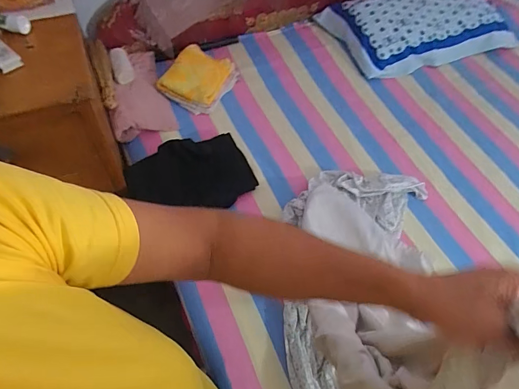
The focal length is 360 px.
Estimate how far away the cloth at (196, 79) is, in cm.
112.1
